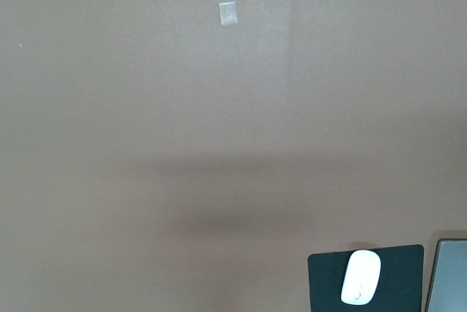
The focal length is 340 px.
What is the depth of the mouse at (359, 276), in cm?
61.6
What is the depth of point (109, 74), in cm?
54.0
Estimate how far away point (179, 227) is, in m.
0.61
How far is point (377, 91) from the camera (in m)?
0.53
